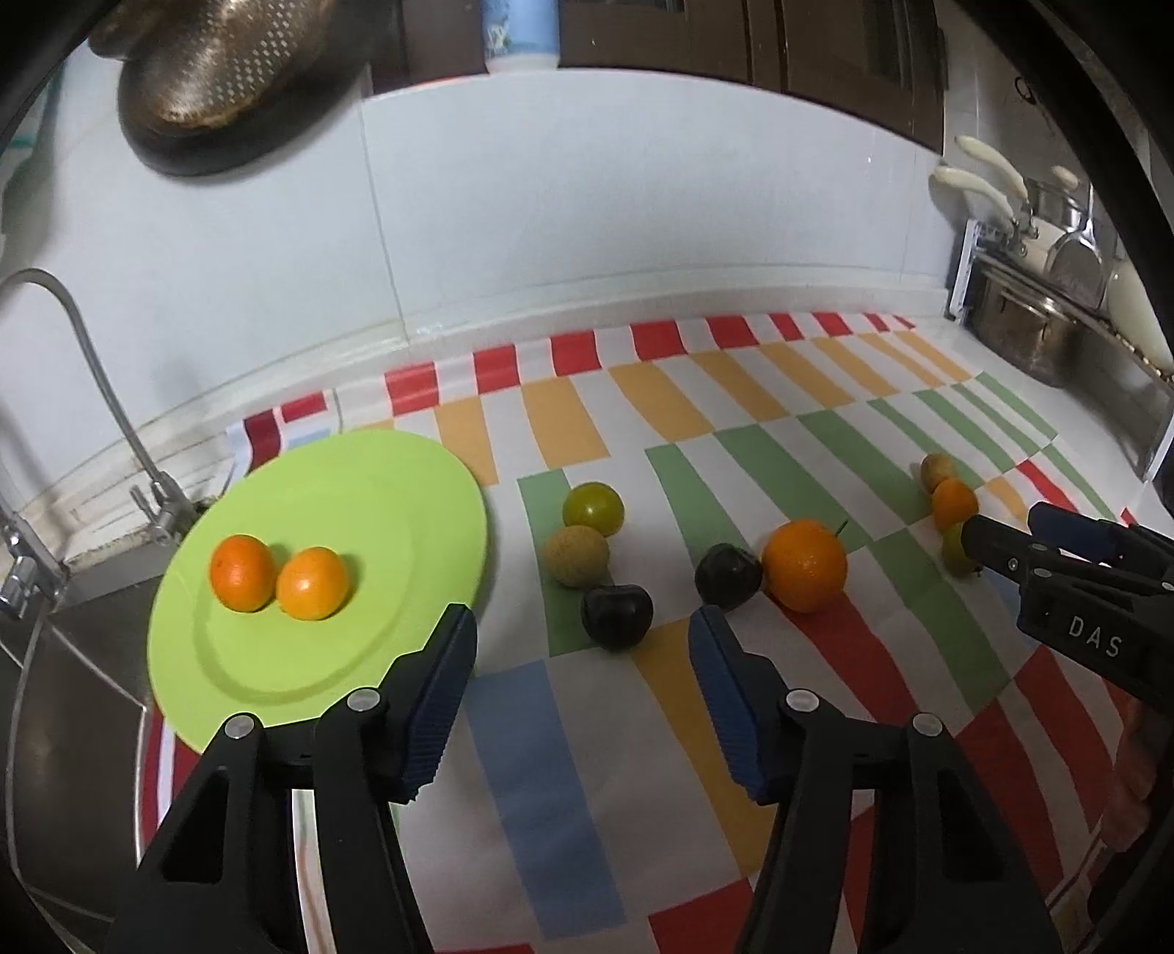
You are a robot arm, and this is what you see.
1. x, y, z in cm of the oranges relative to the camera (x right, y down, z forward)?
-12.1, 4.3, 17.5
2. What are the camera-frame x, y, z coordinates of the dark plums, in cm? The axes are x right, y down, z forward.
1.3, 4.4, 16.6
